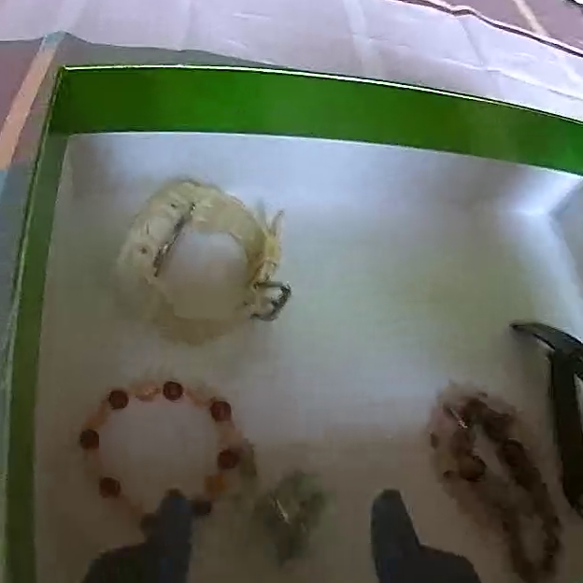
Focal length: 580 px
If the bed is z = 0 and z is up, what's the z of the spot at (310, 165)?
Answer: It's 0.024 metres up.
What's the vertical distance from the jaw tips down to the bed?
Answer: I'd estimate 0.070 metres.
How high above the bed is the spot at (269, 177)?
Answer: Its height is 0.017 metres.
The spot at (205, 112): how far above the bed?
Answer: It's 0.050 metres up.
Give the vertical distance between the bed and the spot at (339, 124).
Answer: It's 0.048 metres up.
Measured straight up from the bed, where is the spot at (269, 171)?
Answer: It's 0.020 metres up.
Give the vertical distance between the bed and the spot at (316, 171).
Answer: Its height is 0.021 metres.
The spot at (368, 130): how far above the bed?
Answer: It's 0.046 metres up.
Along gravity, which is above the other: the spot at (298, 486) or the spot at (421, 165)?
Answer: It's the spot at (421, 165).
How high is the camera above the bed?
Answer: It's 0.200 metres up.
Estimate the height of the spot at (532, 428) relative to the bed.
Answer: Its height is 0.000 metres.
